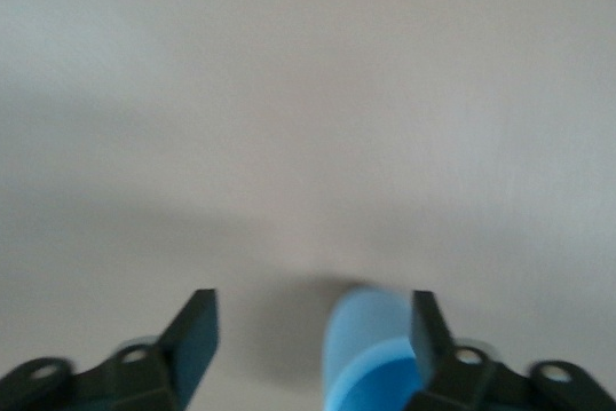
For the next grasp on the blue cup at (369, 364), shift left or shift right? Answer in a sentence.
For alignment with the blue cup at (369, 364), the direction of travel is right.
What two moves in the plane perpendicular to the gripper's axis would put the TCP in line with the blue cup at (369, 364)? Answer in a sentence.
To center the blue cup at (369, 364) on the tool axis, the gripper moves 0.023 m to the right and 0.037 m down.
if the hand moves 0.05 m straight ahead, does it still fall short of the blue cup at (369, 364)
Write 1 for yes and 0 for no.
0
